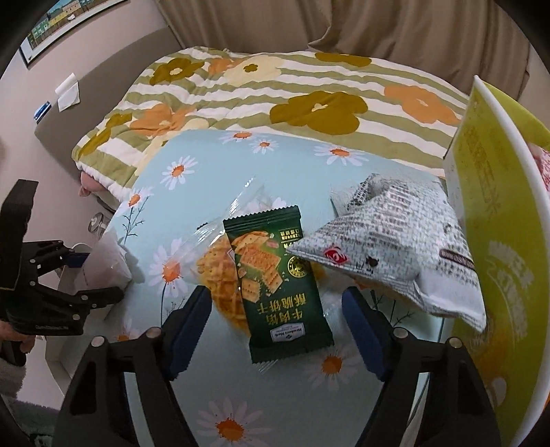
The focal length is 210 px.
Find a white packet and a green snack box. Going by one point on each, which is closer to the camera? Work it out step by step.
White packet: pixel (398, 238), depth: about 8.2 cm
Green snack box: pixel (283, 309), depth: about 12.3 cm
Comparison: 8.2 < 12.3
Closer: white packet
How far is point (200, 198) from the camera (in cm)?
21.2
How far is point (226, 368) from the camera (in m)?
0.138
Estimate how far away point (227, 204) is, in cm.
20.3
